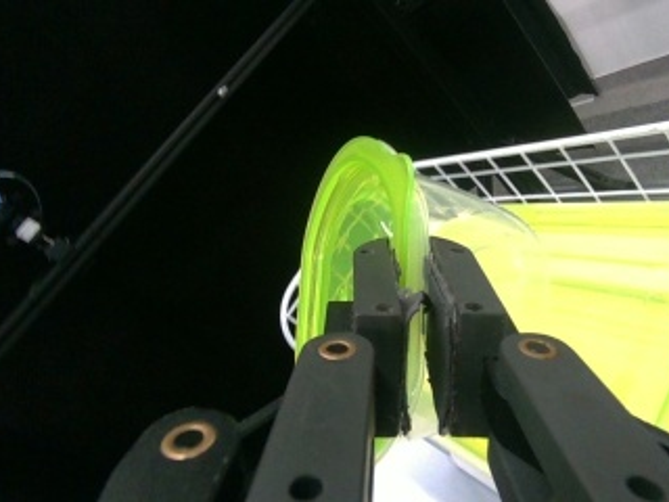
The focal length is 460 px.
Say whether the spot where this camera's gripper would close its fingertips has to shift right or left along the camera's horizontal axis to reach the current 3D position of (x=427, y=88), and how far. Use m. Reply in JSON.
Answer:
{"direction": "right", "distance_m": 0.268}

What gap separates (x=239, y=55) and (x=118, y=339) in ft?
2.436

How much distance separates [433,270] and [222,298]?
1128 millimetres

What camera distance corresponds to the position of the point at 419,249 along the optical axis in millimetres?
108

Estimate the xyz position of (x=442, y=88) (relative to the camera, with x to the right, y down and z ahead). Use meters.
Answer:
(0.325, -0.487, 1.343)

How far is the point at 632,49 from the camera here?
1.482m

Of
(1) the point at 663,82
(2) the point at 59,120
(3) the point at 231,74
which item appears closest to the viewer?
(2) the point at 59,120

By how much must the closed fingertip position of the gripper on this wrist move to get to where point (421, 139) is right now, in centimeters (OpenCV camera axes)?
(25.2, -35.3, 127.2)

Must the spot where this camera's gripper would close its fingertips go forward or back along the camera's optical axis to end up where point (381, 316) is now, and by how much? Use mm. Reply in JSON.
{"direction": "back", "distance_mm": 32}

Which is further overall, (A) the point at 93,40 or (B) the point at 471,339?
(A) the point at 93,40

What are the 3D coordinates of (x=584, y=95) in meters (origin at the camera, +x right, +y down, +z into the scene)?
(0.960, -0.599, 1.669)

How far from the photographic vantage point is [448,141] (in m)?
1.424

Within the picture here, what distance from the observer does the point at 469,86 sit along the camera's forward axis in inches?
54.26

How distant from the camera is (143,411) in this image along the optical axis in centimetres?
111.8

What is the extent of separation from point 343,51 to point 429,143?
1.231 feet

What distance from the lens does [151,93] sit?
1076 mm

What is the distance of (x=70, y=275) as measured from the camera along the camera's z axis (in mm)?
1023

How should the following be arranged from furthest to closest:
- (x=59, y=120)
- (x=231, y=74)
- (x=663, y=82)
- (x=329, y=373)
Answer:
(x=663, y=82), (x=231, y=74), (x=59, y=120), (x=329, y=373)

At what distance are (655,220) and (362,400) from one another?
0.156 metres

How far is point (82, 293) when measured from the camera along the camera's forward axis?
41.02 inches

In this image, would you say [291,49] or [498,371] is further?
[291,49]

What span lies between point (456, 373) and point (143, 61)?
1174mm

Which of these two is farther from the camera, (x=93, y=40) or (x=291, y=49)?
(x=291, y=49)

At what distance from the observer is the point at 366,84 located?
1.289 metres

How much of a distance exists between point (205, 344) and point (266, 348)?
0.521 ft

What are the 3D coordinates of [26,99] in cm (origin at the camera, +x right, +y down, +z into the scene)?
(-63.4, -31.3, 98.1)

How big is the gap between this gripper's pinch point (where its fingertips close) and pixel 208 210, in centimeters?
108.7
